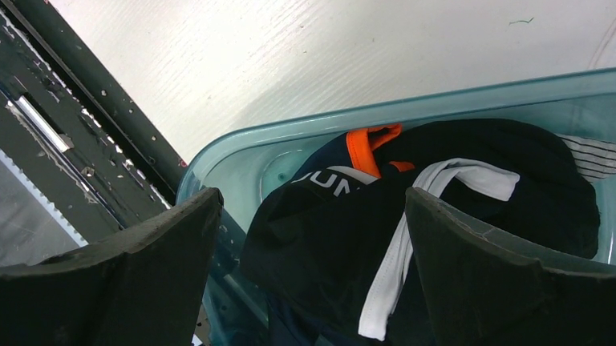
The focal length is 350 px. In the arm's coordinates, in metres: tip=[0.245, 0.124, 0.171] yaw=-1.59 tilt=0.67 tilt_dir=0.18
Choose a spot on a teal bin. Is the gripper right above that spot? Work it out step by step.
Teal bin: at (249, 167)
Going straight down, the gripper lands at: (338, 138)
Error right in the image ≈ -0.087 m
Error up in the image ≈ -0.038 m
Image right, in the arm's axes = (cos(yaw), sin(yaw)) = (cos(-1.59), sin(-1.59)) = (-0.019, -1.000)
Image up, in the arm's axes = (-sin(yaw), cos(yaw)) = (1.000, -0.019)
Move = error right × image right + error up × image up = -0.087 × (-0.019, -1.000) + (-0.038) × (1.000, -0.019) = (-0.036, 0.088) m
New position = tip + move = (0.245, 0.124) + (-0.036, 0.088) = (0.209, 0.212) m
Distance to move = √((-0.036)² + 0.088²) = 0.095 m
Lined up (within 0.02 m)? 0.095 ≥ 0.02, so no
